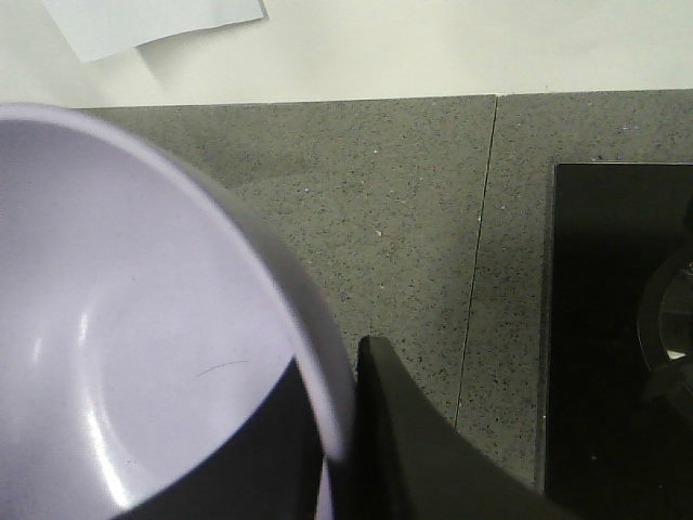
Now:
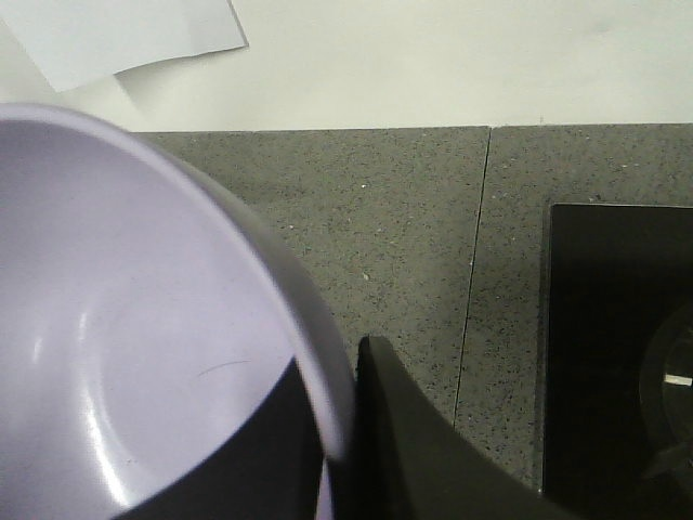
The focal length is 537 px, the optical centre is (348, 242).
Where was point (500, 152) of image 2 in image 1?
[507, 118]
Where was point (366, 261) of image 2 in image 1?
[379, 219]
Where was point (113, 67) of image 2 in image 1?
[135, 40]
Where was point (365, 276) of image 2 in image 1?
[378, 233]
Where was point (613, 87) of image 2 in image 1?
[615, 53]
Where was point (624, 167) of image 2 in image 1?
[624, 129]
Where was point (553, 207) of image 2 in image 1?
[557, 167]
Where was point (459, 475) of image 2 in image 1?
on the gripper
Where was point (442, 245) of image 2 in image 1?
[451, 203]
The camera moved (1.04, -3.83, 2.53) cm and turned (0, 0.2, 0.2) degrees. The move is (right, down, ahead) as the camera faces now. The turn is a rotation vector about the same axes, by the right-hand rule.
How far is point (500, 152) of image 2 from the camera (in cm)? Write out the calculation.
Same point in image 1: (507, 118)
Lens distortion: small
Corrected for the turn = (507, 118) rotated by (0, -0.2, -0.2) degrees = (505, 118)
Shift in y = 118 - 152 = -34 px
Pixels from centre = 118 - 242 = -124 px
Depth = (focal length * move down - pixels from centre * move ahead) / shift = (537 * (-3.83) - (-124) * 2.53) / (-34) = (-2056.71 - (-313.72)) / (-34) = -1742.99 / (-34) = 51.3 cm
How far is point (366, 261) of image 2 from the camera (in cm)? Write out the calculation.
Same point in image 1: (379, 219)
Lens distortion: small
Corrected for the turn = (379, 219) rotated by (0, -0.2, -0.2) degrees = (377, 219)
Shift in y = 219 - 261 = -42 px
Pixels from centre = 219 - 242 = -23 px
Depth = (focal length * move down - pixels from centre * move ahead) / shift = (537 * (-3.83) - (-23) * 2.53) / (-42) = (-2056.71 - (-58.19)) / (-42) = -1998.52 / (-42) = 47.6 cm
